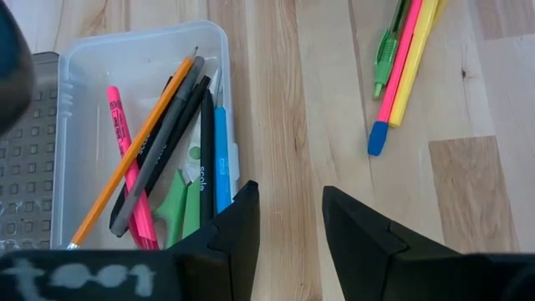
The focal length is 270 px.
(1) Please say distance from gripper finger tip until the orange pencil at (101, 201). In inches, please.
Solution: Approximately 6.1 in
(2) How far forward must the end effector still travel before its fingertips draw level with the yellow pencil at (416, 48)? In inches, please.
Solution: Approximately 4.8 in
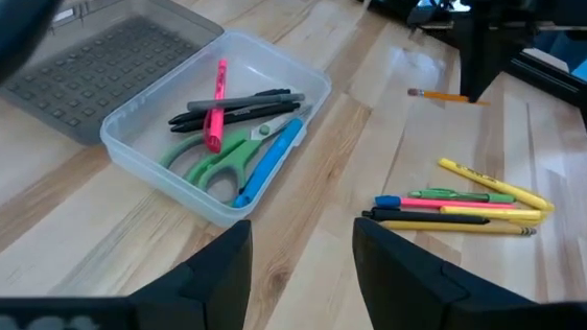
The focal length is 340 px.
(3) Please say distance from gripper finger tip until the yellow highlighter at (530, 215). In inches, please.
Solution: Approximately 14.5 in
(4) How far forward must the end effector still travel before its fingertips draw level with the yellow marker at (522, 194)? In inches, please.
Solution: Approximately 10.1 in
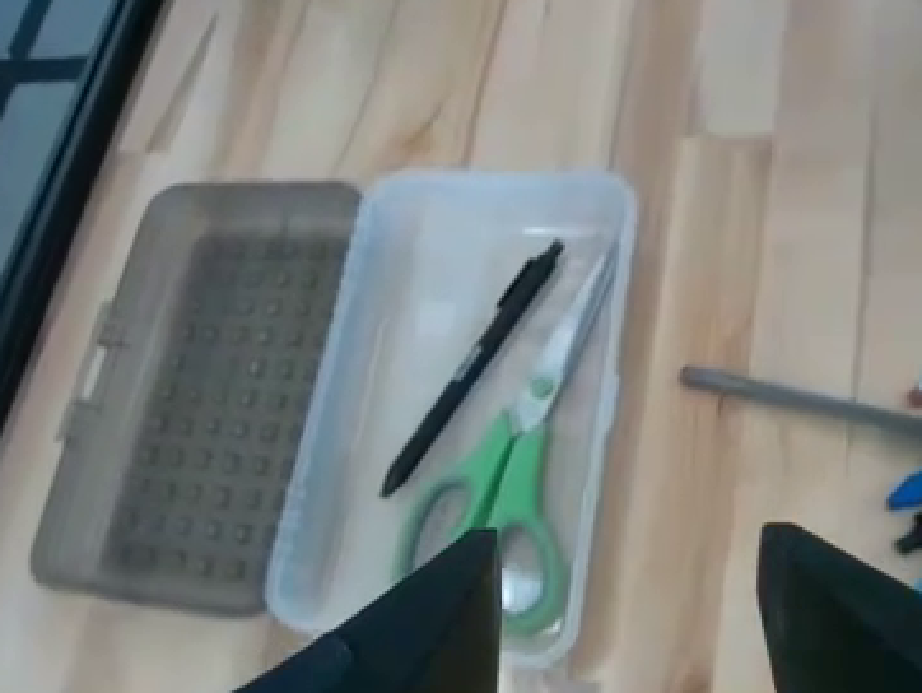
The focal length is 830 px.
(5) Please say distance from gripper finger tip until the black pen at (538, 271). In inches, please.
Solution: Approximately 11.6 in
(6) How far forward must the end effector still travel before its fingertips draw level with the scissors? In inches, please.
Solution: Approximately 9.3 in
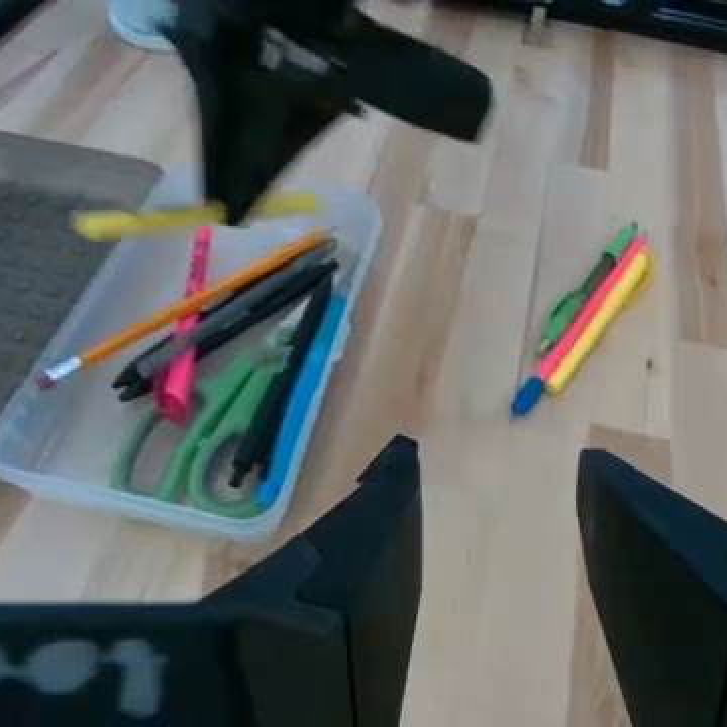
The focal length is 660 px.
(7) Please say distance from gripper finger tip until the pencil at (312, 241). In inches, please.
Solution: Approximately 12.4 in
